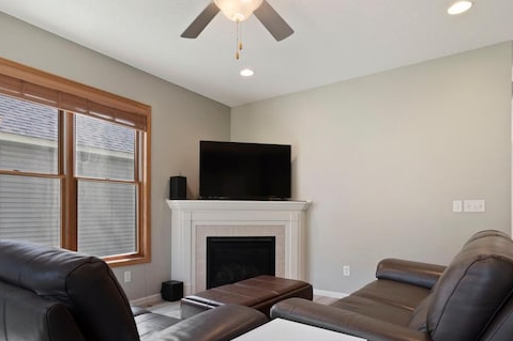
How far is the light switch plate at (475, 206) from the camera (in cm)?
319.8
